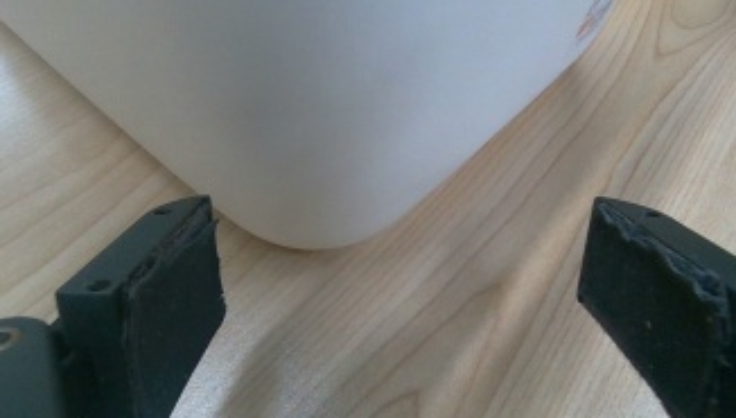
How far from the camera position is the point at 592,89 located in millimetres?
192

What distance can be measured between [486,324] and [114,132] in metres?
0.13

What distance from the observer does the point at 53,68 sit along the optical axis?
0.589 feet

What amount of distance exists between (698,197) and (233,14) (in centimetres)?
15.9

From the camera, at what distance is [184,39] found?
0.09 metres

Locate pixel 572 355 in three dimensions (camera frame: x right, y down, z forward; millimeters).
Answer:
(55, 39, 129)

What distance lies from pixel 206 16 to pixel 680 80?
193 millimetres

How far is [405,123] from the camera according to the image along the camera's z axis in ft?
0.35

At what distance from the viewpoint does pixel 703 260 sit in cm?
7.7

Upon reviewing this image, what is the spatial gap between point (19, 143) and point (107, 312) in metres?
0.12

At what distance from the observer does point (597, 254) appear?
0.327 feet

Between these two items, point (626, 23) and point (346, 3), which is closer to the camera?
point (346, 3)

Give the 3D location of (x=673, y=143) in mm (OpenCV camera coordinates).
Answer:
(111, -24, 177)

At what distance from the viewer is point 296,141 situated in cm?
9.8

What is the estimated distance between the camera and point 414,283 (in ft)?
0.45

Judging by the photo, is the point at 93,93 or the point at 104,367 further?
the point at 93,93

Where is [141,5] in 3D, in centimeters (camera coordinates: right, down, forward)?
(-4.2, -3.7, 9.2)

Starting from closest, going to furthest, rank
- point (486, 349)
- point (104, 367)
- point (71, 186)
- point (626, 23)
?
point (104, 367)
point (486, 349)
point (71, 186)
point (626, 23)

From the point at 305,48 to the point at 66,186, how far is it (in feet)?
0.35

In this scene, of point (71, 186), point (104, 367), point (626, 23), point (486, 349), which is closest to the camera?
point (104, 367)

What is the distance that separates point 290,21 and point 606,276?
7.6 cm

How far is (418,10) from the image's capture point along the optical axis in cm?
8.5

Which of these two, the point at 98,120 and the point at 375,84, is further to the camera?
the point at 98,120
